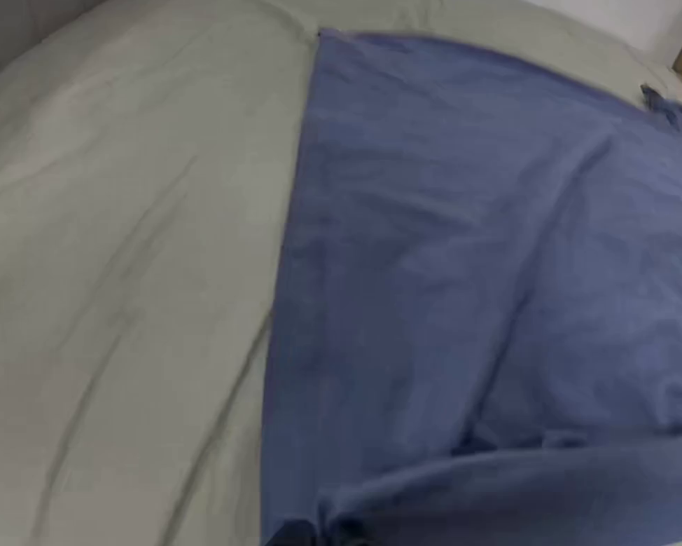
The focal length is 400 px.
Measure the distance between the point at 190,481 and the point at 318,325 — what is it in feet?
0.252

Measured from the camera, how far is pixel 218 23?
0.403 metres

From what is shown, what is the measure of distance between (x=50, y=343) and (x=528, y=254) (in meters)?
0.232

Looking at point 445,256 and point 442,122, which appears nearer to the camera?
point 445,256

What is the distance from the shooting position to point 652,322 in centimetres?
17.6

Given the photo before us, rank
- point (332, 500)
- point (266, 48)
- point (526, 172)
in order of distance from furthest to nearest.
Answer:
point (266, 48), point (526, 172), point (332, 500)

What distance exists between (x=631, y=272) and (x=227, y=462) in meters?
0.238

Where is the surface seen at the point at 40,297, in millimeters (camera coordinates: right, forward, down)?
(-143, 156, 4)

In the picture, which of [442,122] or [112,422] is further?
[442,122]

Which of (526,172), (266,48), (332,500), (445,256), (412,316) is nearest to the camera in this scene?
(332,500)

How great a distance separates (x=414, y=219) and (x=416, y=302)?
0.052 m

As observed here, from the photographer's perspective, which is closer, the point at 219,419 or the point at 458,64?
the point at 219,419

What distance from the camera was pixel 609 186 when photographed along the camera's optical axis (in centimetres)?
26.1

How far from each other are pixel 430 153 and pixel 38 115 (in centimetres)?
32.5

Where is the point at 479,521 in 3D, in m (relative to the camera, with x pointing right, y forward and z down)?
(0.050, 0.113, 0.083)

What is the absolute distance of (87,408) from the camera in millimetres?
126

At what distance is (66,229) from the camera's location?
0.184 meters

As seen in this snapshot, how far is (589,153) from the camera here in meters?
0.289

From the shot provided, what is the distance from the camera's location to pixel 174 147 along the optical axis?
230 mm

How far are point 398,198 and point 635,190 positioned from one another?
21.9cm

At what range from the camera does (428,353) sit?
15.2 cm

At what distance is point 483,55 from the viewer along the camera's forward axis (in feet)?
1.311

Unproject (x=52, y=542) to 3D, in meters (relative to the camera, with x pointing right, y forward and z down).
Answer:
(-0.103, 0.092, 0.089)
